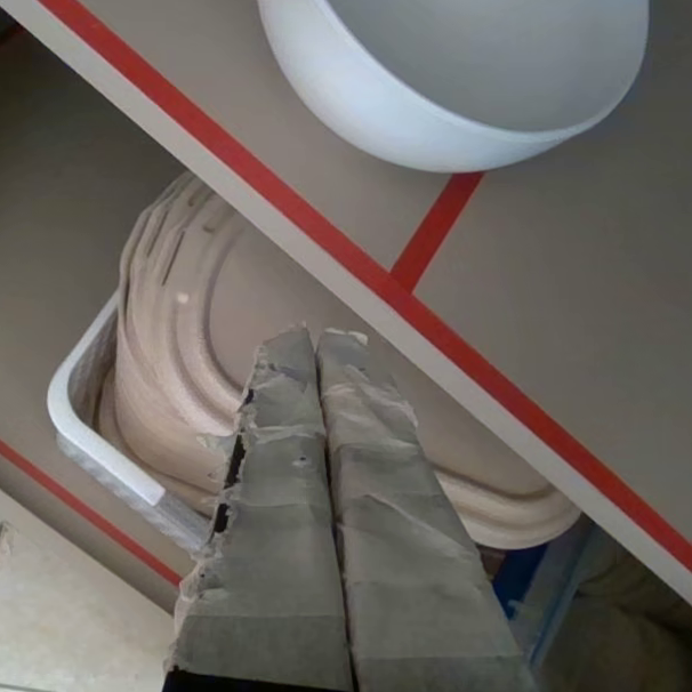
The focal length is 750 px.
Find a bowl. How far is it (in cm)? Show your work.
Position in the image: (457, 72)
Endpoints: (286, 75), (636, 75)
Apparent span = 636 - 286 = 350 px
True span ≈ 9.7 cm
Distance = focal length · true span / apparent span = 750 · 9.7 / 350 = 20.8 cm
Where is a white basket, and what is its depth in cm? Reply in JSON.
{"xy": [75, 386], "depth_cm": 42.0}
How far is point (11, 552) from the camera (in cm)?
65.1
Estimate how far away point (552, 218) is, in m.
0.269
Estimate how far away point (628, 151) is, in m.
0.290
